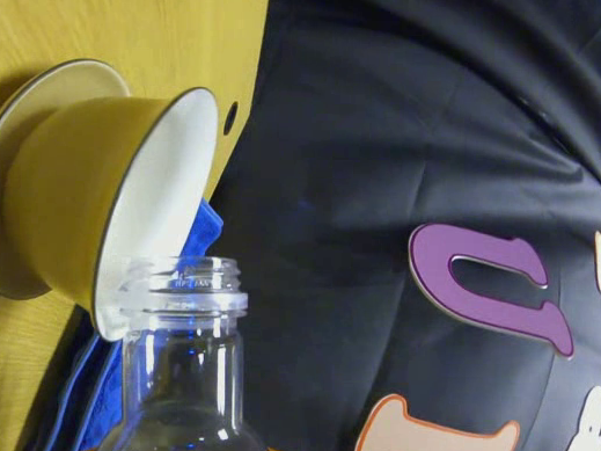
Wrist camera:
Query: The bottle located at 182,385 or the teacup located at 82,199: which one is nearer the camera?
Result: the teacup
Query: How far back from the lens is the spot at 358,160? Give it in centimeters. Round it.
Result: 60cm
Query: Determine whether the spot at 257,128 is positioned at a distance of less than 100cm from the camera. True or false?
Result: true
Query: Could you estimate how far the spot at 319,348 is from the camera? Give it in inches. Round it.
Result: 19in
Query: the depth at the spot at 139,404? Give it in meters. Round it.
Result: 0.08m
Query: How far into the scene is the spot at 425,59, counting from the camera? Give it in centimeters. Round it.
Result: 63cm
